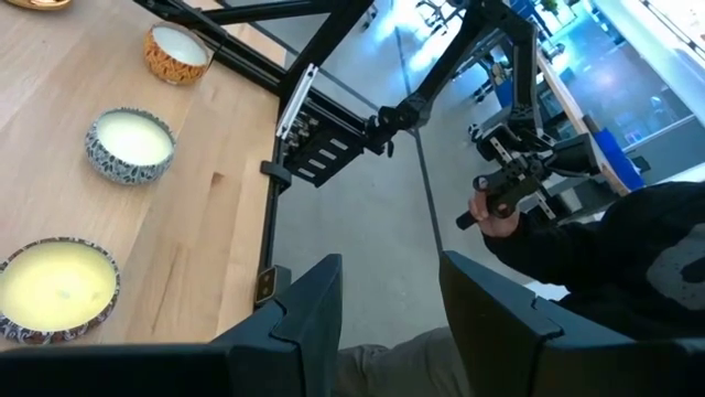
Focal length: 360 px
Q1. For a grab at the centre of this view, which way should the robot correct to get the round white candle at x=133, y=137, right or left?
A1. Left.

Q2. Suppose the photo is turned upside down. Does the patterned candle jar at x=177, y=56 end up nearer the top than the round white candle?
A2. No.

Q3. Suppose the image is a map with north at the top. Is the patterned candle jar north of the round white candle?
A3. Yes.

